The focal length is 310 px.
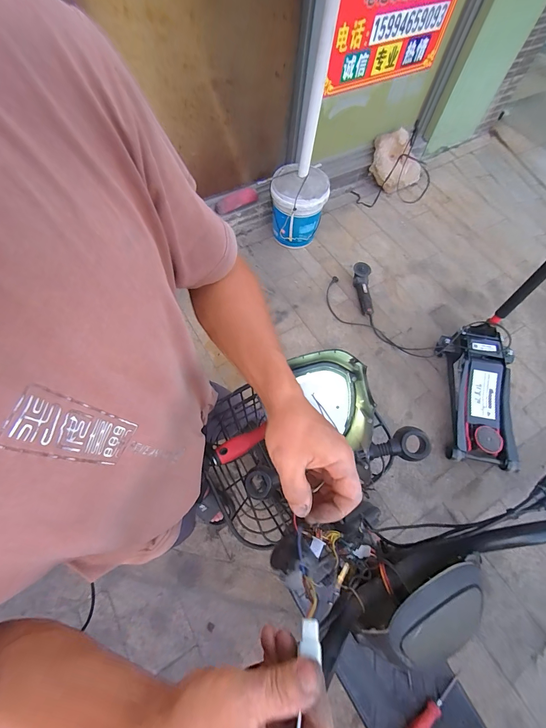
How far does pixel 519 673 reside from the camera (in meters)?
1.00

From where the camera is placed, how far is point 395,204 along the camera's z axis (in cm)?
181.0

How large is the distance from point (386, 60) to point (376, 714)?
7.540 feet

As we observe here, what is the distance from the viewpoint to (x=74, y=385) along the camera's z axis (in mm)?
210

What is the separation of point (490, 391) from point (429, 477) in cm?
43.5

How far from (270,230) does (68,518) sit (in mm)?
1673

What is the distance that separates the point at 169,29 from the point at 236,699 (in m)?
1.54

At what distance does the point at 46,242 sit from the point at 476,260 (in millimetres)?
2049

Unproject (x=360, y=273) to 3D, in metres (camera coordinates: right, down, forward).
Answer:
(0.433, -0.450, 1.563)

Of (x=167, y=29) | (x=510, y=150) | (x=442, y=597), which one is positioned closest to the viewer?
(x=442, y=597)

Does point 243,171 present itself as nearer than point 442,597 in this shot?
No

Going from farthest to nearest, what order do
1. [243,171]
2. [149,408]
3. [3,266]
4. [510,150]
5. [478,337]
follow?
[510,150]
[243,171]
[478,337]
[149,408]
[3,266]

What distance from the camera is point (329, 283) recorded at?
1608mm

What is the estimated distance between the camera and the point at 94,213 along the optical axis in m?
0.19

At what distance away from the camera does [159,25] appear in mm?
970

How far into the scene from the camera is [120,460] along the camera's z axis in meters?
0.29

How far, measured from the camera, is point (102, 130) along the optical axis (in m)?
0.18

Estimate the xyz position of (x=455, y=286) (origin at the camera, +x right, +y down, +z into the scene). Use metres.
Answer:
(0.943, -0.404, 1.643)

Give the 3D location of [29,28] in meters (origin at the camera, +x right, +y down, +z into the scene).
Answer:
(-0.121, -0.167, 0.148)

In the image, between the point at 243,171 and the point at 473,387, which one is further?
the point at 243,171

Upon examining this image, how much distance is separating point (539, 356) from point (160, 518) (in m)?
1.77

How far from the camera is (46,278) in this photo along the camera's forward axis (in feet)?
0.56

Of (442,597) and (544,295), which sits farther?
(544,295)
